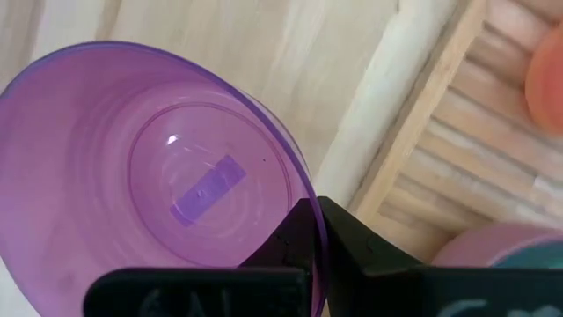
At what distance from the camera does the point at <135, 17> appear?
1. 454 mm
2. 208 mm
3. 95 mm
2

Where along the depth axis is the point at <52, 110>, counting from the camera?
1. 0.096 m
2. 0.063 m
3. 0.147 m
1

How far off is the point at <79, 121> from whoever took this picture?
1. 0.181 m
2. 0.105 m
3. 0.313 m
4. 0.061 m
2

